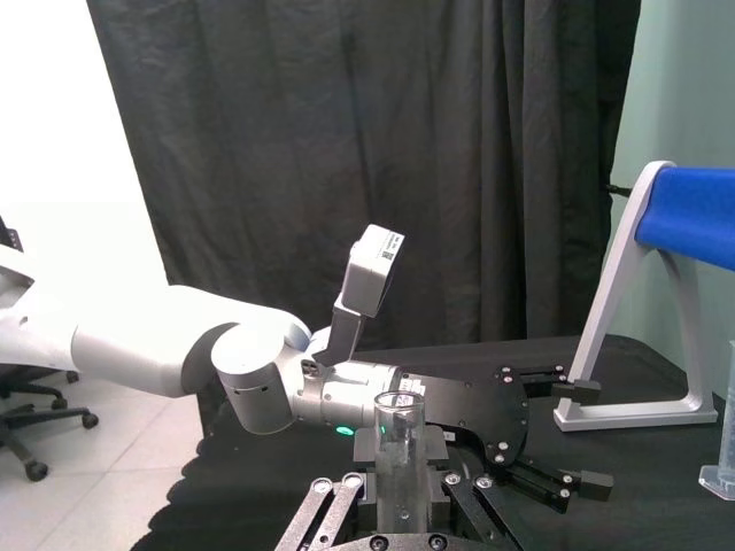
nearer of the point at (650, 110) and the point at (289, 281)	The point at (650, 110).
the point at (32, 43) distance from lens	1.7 m.
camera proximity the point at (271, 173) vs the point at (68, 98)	The point at (271, 173).
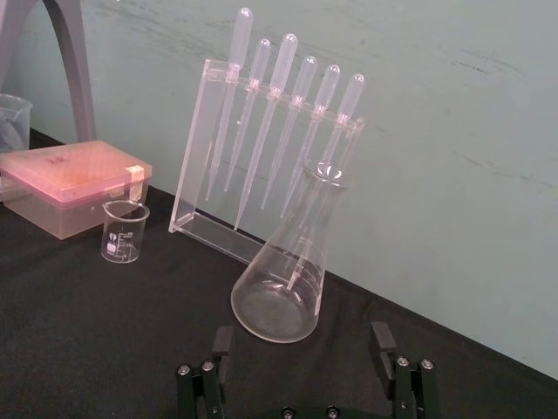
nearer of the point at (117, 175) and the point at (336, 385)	The point at (336, 385).
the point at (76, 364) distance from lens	0.2 m.
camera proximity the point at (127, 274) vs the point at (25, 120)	The point at (127, 274).
